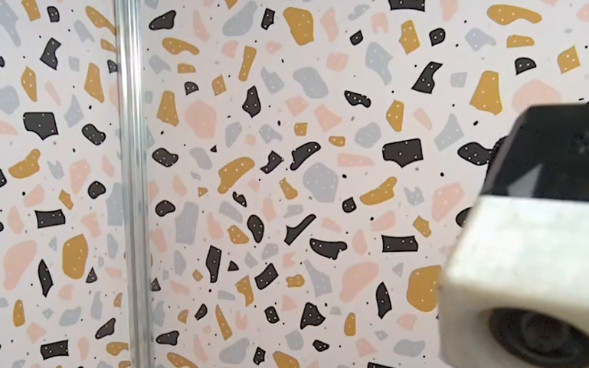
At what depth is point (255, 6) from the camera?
866mm

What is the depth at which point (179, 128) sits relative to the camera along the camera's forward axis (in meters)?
0.900

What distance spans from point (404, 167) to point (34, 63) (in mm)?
541

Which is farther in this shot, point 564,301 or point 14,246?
point 14,246

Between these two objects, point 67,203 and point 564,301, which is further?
point 67,203

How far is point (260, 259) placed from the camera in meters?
0.841

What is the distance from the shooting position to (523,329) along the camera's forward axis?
0.285ft

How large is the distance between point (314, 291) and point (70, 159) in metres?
0.422

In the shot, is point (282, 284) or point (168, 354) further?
point (168, 354)

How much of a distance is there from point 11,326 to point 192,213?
33.0cm

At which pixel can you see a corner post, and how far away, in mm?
[135,170], 903 mm

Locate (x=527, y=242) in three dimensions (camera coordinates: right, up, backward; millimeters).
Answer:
(37, -9, -82)

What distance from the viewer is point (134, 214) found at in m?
0.900

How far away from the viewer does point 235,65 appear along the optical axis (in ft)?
2.861

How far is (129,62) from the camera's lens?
90.6 centimetres

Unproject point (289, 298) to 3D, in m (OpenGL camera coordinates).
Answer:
(-0.009, -0.179, -0.818)

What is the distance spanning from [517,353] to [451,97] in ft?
2.318

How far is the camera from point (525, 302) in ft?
0.253
